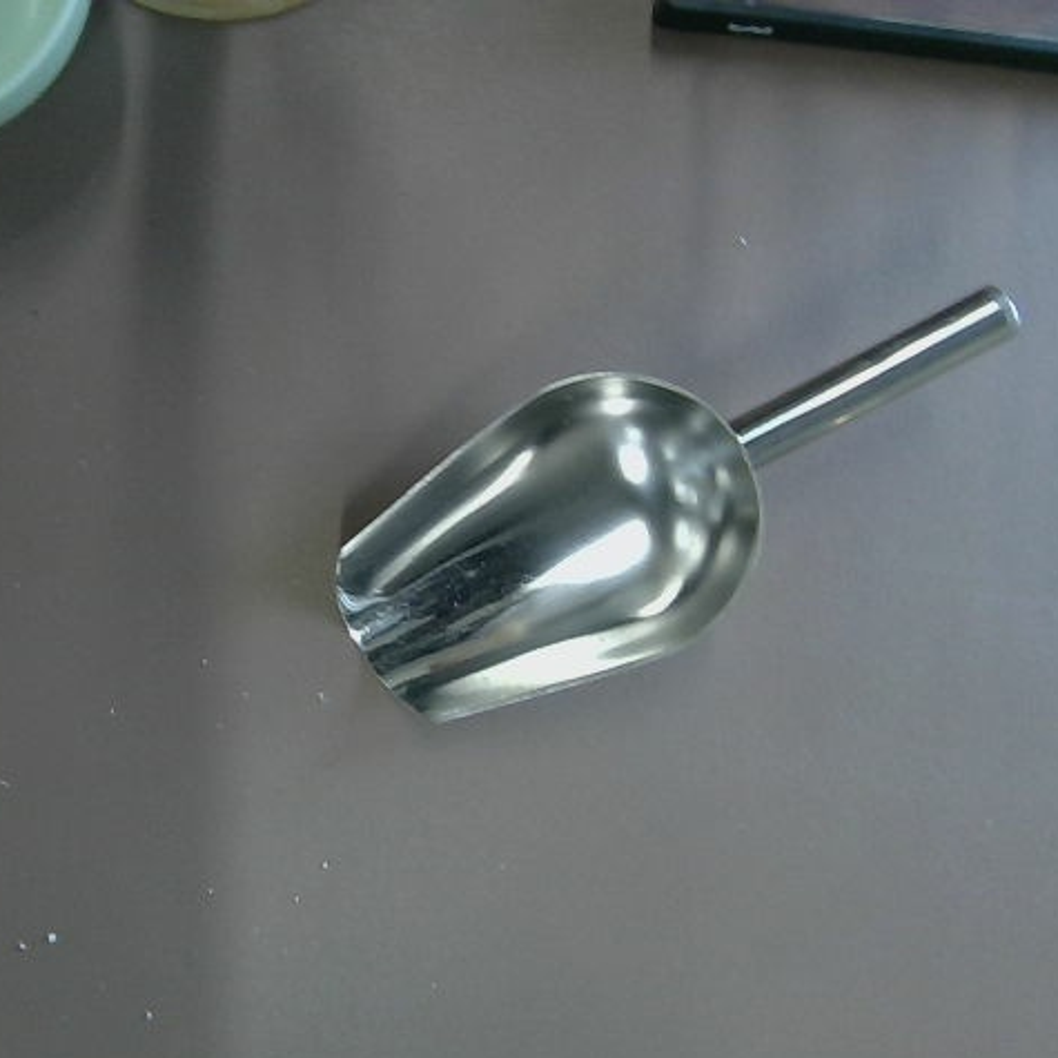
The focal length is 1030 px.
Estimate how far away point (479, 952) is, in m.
0.387
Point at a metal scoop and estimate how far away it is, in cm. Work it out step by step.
Location: (571, 546)
Endpoints: (618, 374), (748, 569)
Span in the image = √((748 - 618)² + (569 - 374)²) = 234 px
Actual span ≈ 7.8 cm
Depth = focal length × actual span / span in the image = 1030 × 7.8 / 234 = 34.3 cm
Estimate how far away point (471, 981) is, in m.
0.387
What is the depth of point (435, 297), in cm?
37.2
